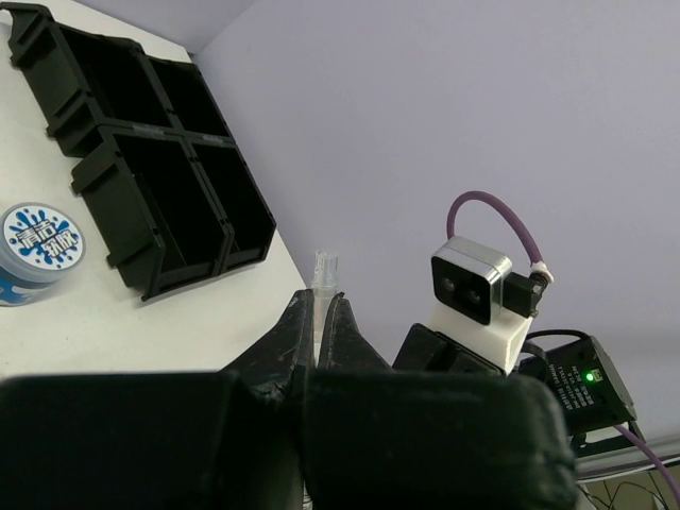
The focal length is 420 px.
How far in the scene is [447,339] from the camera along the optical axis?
0.808 feet

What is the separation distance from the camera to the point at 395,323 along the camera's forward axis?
2.564 ft

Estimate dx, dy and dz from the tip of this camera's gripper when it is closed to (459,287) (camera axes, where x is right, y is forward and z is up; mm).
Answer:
(75, 92, 0)

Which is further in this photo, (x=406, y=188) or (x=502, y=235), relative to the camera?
(x=406, y=188)

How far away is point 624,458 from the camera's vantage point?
64.5 cm

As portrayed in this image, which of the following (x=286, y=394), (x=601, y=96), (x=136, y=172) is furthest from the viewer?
(x=601, y=96)

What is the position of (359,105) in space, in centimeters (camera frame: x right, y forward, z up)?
(3.4, 73.5, 27.0)

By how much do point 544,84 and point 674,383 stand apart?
500mm

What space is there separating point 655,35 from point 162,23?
2.503 ft

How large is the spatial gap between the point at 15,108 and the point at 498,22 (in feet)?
2.146

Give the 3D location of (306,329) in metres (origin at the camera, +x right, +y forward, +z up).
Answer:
(-0.009, 0.108, -0.018)

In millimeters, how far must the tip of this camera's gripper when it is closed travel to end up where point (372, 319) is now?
658

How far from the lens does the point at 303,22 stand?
0.744 meters

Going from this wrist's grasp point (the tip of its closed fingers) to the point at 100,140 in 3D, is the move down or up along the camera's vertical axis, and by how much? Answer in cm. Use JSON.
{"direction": "up", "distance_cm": 14.5}

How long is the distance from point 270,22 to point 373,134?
0.948 feet

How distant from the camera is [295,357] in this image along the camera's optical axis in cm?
8.9

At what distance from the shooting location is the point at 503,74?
0.647 metres

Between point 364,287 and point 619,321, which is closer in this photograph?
point 619,321

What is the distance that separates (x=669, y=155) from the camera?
1.925 ft

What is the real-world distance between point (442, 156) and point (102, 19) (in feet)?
1.865

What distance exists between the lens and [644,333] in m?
0.638

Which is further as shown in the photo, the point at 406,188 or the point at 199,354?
the point at 406,188

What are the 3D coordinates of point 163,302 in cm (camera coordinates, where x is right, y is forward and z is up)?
(-20.8, 48.9, -5.1)

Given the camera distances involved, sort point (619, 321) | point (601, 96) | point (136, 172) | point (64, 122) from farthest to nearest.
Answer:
1. point (619, 321)
2. point (601, 96)
3. point (136, 172)
4. point (64, 122)

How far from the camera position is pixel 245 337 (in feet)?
1.917

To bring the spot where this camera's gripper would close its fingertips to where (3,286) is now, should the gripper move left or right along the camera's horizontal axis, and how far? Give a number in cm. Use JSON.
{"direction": "left", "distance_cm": 25.7}

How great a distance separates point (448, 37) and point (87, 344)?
0.661m
